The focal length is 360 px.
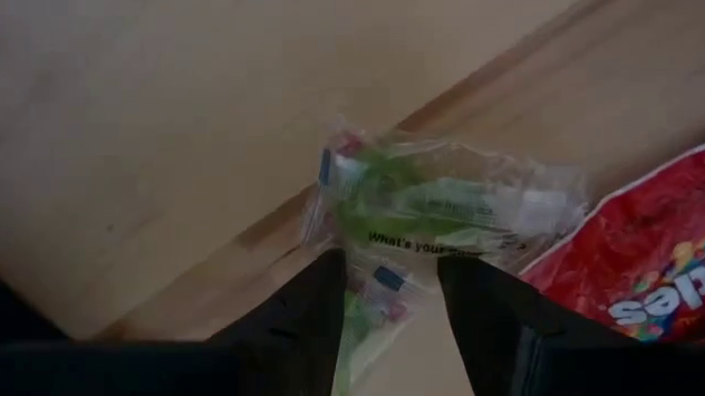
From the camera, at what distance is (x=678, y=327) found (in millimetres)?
101

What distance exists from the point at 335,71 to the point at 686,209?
103 millimetres

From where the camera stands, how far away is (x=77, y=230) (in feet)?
0.32

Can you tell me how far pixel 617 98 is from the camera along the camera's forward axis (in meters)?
0.10

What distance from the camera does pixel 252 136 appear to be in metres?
0.09

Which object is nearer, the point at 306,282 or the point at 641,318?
the point at 306,282

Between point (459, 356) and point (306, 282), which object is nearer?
point (306, 282)

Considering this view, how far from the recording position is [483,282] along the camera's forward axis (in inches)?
3.09

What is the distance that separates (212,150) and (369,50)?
1.85 inches

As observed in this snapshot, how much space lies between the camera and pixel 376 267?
102 millimetres

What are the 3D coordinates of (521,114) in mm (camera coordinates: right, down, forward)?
(45, -22, 95)

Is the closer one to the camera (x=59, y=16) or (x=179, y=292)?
(x=59, y=16)

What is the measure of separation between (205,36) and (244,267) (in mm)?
60

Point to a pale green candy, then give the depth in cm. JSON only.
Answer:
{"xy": [444, 204], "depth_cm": 9.7}

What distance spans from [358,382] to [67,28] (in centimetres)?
12.3

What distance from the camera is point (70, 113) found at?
8.9 centimetres

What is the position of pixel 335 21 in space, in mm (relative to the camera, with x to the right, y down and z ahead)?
(-4, -42, 87)

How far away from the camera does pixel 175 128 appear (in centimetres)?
9.1
